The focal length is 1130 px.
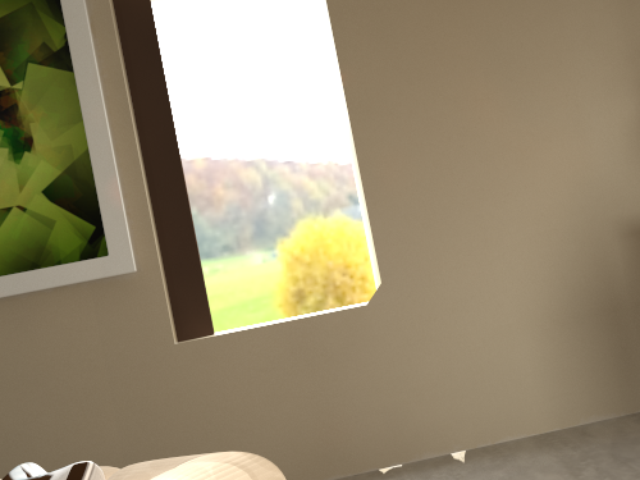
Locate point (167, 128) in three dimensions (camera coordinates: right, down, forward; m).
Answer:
(-0.58, -0.42, 4.36)

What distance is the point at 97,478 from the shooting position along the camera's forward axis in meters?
1.47

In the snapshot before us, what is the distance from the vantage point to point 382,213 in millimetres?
4258

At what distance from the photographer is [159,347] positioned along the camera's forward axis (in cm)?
421

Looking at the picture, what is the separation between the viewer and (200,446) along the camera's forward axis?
13.8 ft

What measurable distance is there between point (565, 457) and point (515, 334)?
0.65 metres

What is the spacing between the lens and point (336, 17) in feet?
14.0

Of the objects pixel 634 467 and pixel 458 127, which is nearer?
pixel 634 467

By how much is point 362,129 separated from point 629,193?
1057mm

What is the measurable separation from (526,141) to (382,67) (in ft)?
2.04

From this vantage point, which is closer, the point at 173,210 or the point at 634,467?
the point at 634,467

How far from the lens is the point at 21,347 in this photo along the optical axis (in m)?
4.20

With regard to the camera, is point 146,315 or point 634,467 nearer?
point 634,467

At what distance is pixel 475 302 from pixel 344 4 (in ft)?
4.04

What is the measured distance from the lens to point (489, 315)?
4.26m

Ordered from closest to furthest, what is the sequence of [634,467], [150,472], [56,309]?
[150,472], [634,467], [56,309]

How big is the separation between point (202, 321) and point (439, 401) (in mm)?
941

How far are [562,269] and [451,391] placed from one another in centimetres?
63

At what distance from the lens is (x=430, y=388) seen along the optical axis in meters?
4.24

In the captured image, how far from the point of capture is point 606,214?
429cm

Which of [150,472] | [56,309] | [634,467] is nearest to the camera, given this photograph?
[150,472]

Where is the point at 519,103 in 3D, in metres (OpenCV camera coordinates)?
(0.76, -0.53, 4.29)

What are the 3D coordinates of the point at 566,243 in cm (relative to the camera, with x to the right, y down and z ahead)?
(94, 1, 428)
